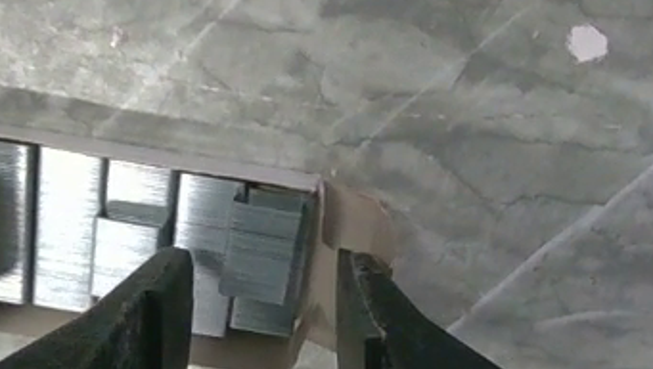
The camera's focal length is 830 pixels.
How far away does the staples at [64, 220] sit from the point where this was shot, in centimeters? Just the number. 15.7
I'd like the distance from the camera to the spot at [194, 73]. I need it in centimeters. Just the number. 15.2
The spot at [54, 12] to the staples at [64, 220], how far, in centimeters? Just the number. 3.9
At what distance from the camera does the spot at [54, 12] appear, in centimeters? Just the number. 14.8
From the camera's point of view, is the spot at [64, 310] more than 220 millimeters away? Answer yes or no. No
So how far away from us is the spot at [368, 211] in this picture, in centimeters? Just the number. 16.0
